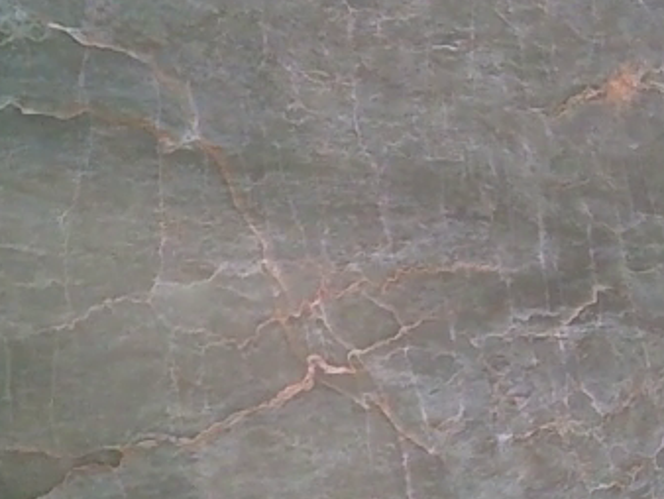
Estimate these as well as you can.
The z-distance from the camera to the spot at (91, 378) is 17.8 centimeters.
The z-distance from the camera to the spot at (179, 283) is 19.1 centimeters.
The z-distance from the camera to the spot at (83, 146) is 18.6 centimeters.
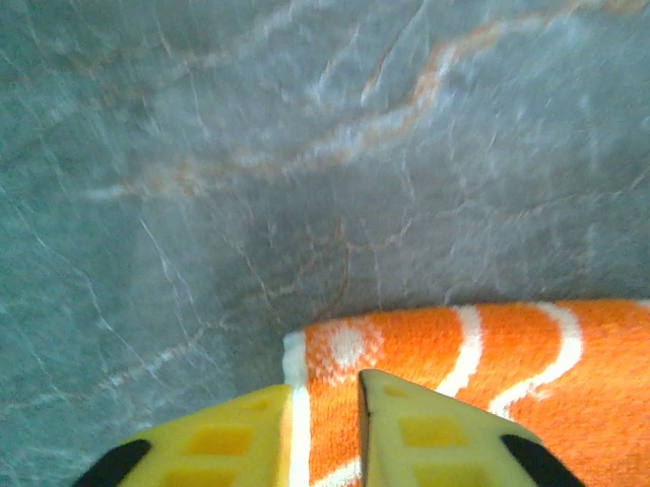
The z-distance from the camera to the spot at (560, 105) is 11.4 centimeters.
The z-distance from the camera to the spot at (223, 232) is 11.2 centimeters.
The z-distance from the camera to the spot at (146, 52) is 10.4 centimeters.
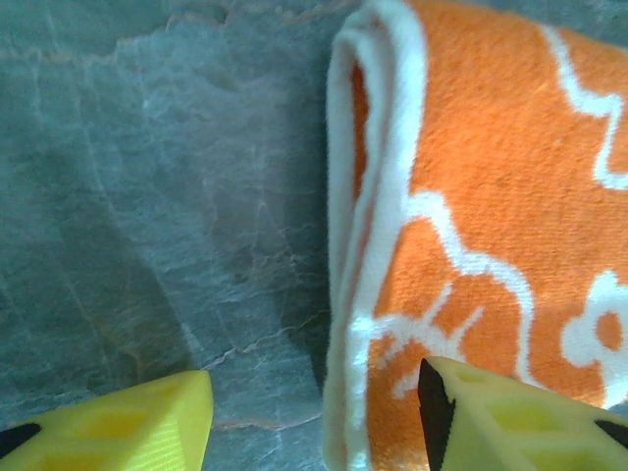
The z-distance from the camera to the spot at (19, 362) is 8.0 centimeters.
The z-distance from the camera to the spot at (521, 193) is 10.8 centimeters.
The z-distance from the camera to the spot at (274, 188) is 9.8 centimeters.
